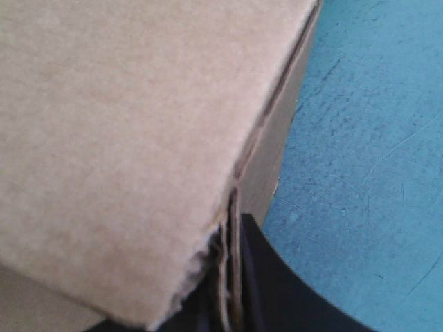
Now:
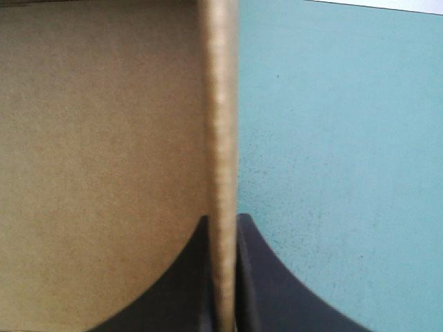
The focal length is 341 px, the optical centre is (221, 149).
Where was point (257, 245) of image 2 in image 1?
on the gripper
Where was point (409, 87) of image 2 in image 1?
out of view
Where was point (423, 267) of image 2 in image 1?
out of view
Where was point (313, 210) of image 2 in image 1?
out of view
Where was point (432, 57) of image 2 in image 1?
out of view
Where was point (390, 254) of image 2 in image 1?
out of view
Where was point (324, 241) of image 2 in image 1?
out of view
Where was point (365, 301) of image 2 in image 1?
out of view
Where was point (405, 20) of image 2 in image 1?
out of view
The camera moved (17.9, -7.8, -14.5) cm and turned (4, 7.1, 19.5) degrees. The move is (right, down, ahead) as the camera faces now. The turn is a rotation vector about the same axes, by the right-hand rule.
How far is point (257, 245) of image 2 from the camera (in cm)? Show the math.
Match in image 1: it moves with the camera, so can't triangulate
Estimated depth ≈ 9.6 cm
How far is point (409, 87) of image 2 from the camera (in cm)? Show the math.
Match in image 1: out of view, so can't triangulate
Estimated depth ≈ 45.4 cm
